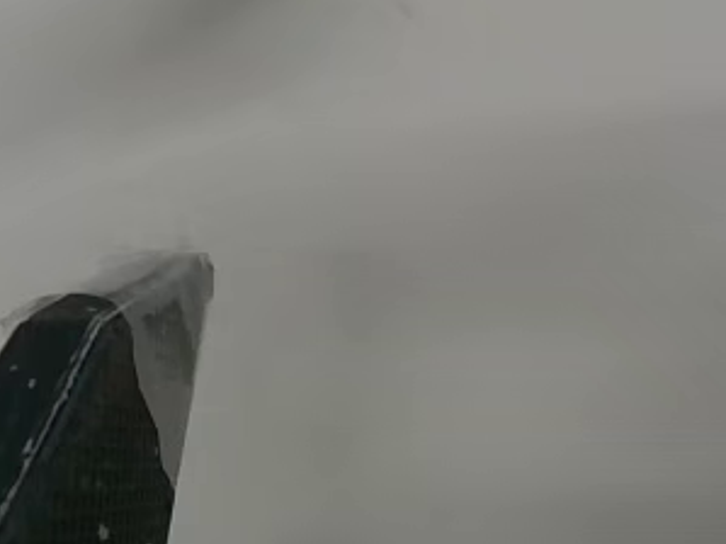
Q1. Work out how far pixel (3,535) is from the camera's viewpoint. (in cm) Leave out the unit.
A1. 6.1

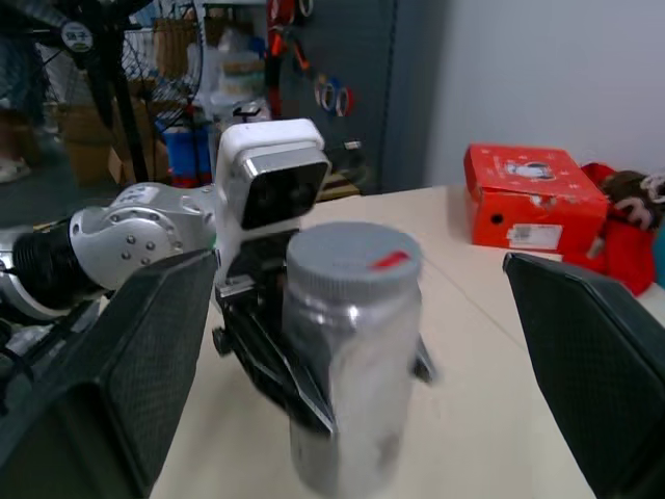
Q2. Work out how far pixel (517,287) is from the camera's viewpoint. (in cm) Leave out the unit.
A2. 9.6

